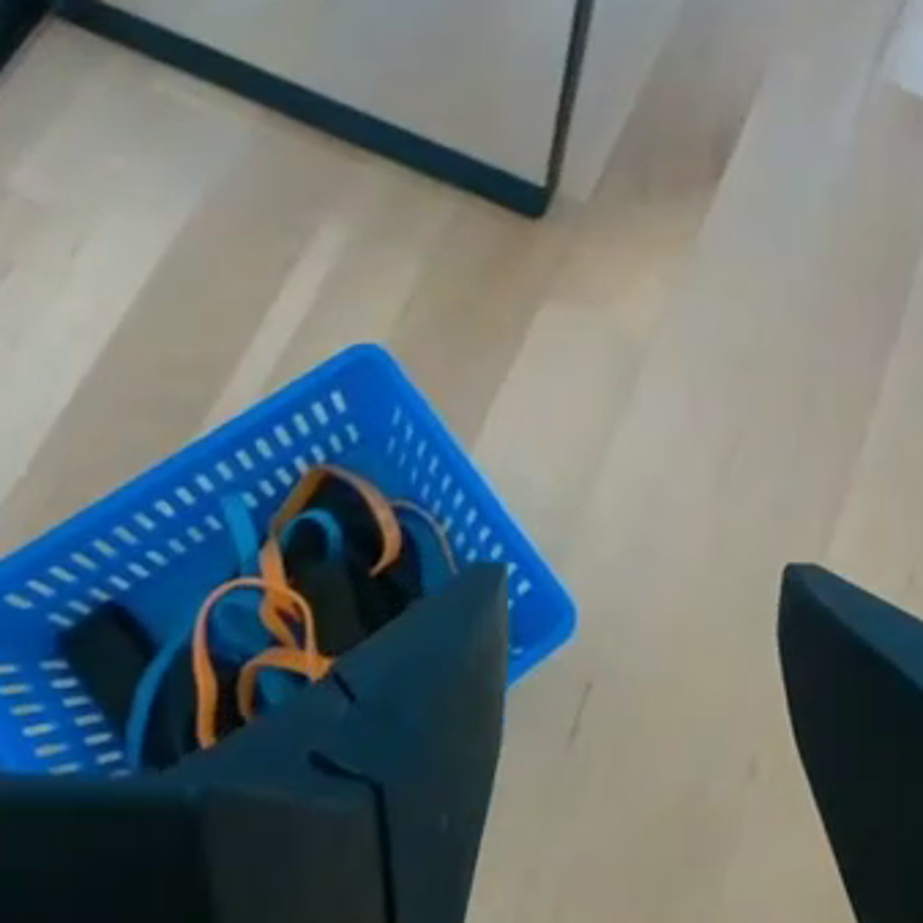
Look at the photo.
Compared with the jaws, the blue tray at [225, 607] is off to the left.
The approach depth from the fingertips to the blue tray at [225, 607] is about 0.151 meters.
